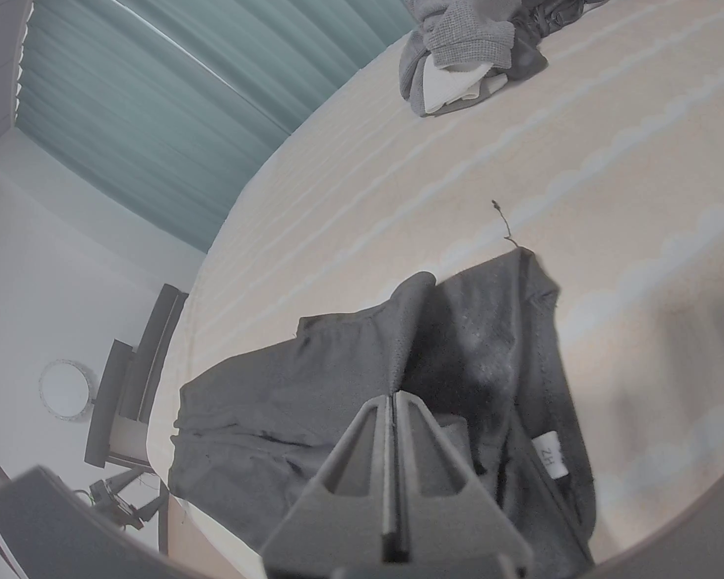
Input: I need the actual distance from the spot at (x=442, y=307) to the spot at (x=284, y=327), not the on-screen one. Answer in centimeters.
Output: 21.0 cm
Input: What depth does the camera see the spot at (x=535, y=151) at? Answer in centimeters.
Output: 14.8 cm
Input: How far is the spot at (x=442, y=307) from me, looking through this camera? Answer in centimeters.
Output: 13.5 cm
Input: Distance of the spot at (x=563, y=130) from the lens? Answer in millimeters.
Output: 134 mm
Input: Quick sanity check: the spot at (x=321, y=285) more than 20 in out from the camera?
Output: no
